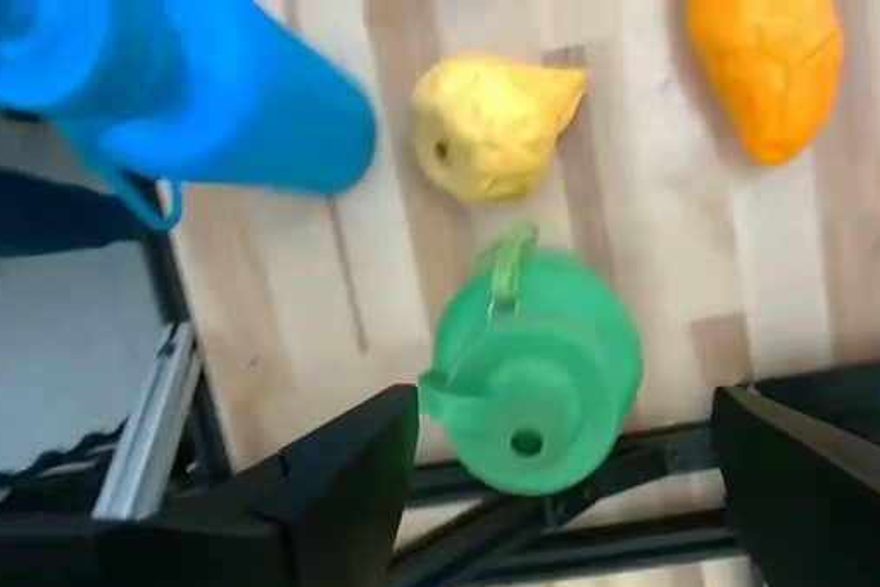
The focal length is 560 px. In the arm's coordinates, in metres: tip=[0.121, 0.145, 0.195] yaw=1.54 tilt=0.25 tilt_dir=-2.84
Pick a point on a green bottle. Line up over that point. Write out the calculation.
Green bottle: pixel (535, 373)
Where the gripper would land: (566, 375)
Offset right in the image ≈ -0.007 m
Offset up in the image ≈ 0.001 m
Image right, in the arm's axes = (cos(yaw), sin(yaw)) = (cos(1.54), sin(1.54)) = (0.031, 1.000)
Image up, in the arm's axes = (-sin(yaw), cos(yaw)) = (-1.000, 0.031)
Move = offset right * image right + offset up * image up = -0.007 * (0.031, 1.000) + 0.001 * (-1.000, 0.031) = (-0.001, -0.007) m
New position = tip + move = (0.121, 0.145) + (-0.001, -0.007) = (0.120, 0.138) m
Length of the move = sqrt((-0.001)^2 + (-0.007)^2) = 0.007 m
Lined up before moving (within 0.02 m)? 0.007 < 0.02, so yes
